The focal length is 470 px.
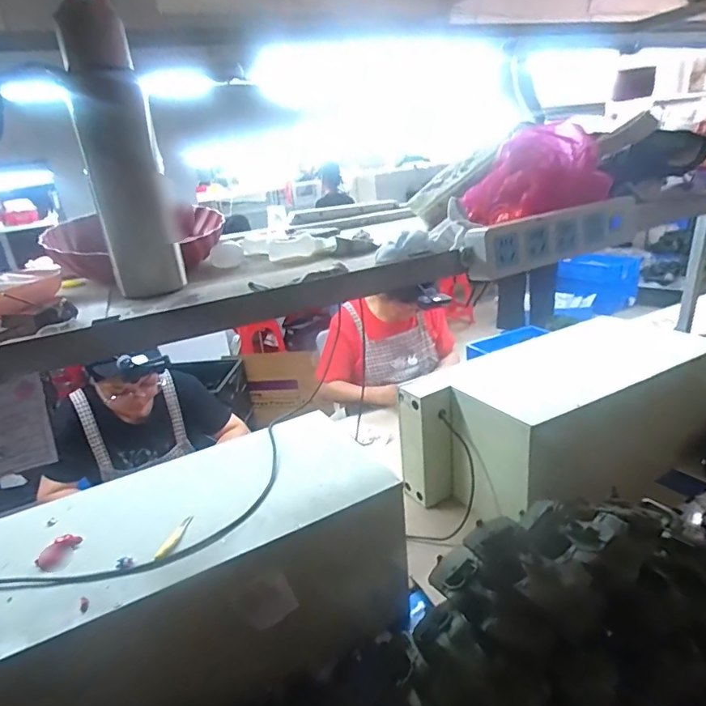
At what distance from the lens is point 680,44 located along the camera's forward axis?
1416 mm

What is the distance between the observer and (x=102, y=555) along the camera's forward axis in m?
0.61

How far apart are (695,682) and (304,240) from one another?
0.74 metres

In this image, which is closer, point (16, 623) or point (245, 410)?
point (16, 623)

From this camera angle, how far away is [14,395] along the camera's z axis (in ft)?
1.02

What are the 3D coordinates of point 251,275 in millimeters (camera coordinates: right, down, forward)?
(-129, -96, 581)

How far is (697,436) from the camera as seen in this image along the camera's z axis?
1.17 m

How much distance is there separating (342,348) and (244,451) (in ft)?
2.83

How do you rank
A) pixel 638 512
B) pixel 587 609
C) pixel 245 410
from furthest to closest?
pixel 245 410, pixel 638 512, pixel 587 609

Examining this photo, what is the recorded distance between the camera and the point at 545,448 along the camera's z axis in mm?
890

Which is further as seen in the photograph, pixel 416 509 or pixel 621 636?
pixel 416 509

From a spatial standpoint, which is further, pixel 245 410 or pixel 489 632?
pixel 245 410

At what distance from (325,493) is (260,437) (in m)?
0.20

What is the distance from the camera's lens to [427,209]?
0.73 metres

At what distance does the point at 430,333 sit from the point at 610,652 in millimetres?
1148

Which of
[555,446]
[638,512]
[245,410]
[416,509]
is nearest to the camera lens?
[638,512]

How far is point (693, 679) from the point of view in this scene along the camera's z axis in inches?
23.97

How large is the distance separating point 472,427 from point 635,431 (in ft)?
1.22

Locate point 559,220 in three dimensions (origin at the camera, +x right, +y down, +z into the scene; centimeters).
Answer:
(21.3, -13.7, 51.2)

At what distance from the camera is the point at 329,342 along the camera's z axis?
1.67m

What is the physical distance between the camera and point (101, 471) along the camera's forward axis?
1165 millimetres

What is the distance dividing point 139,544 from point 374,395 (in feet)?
3.11

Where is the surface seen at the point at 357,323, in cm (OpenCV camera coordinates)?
(0.9, -9.8, 160.0)
